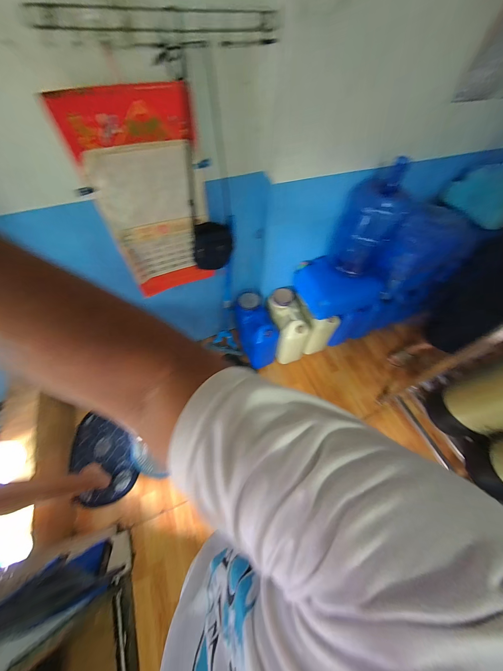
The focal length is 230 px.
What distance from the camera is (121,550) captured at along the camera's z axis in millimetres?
980

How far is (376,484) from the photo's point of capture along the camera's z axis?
11.7 centimetres

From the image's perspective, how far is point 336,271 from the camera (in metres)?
1.142

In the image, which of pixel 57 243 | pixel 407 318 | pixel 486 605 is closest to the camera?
pixel 486 605

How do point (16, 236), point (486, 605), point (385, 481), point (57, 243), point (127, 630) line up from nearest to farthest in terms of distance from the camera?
point (486, 605) → point (385, 481) → point (16, 236) → point (57, 243) → point (127, 630)

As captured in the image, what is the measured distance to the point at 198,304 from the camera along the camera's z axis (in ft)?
4.126

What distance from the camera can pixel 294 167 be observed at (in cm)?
84.0

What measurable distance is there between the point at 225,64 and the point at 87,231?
0.667 m

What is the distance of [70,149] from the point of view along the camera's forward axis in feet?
1.964

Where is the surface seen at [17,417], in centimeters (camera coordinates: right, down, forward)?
(-124.7, 43.8, 120.5)

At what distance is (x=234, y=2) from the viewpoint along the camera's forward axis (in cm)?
51.9

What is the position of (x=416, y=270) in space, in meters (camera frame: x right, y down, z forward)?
(0.924, -0.364, 1.265)

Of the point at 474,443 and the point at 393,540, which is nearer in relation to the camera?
the point at 393,540

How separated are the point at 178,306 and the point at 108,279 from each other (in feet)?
1.141

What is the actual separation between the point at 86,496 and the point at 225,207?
57.89 inches

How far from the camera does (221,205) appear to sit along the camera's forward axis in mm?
864

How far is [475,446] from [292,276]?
1205 millimetres

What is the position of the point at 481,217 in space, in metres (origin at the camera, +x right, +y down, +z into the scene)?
(0.970, -0.500, 0.956)

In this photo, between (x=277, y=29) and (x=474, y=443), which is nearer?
(x=277, y=29)

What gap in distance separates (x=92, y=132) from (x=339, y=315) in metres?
1.213

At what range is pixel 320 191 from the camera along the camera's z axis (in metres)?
0.913

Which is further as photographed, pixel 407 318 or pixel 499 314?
pixel 407 318

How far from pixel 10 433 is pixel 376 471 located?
1.735 metres
